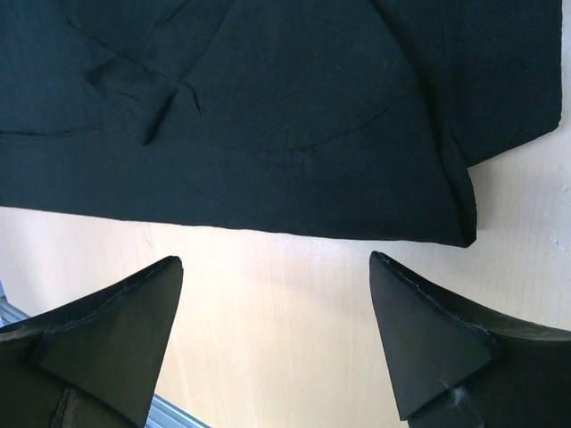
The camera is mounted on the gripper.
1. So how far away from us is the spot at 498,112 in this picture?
About 15 cm
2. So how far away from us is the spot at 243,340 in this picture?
About 30 cm
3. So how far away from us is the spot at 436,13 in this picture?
About 15 cm
